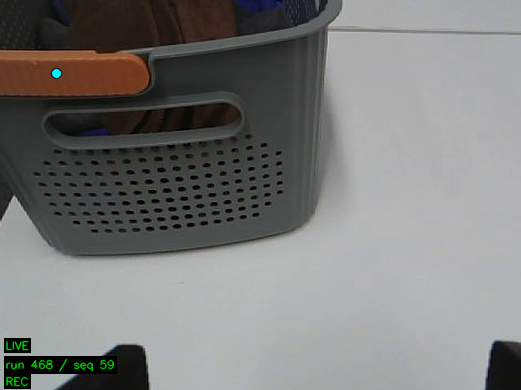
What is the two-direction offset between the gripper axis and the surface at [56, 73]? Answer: left: 13.9 cm / up: 5.1 cm
